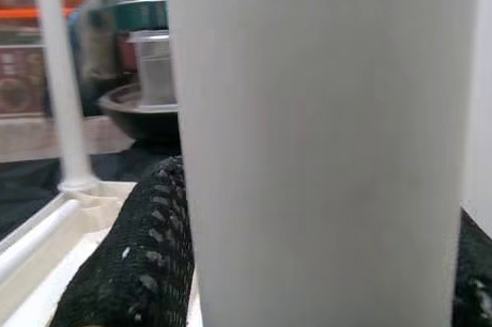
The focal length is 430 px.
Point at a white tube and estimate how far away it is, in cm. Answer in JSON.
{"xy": [323, 150], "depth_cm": 5.4}
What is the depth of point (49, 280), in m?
0.453
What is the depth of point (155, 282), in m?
0.063
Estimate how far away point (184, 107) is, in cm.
6.0
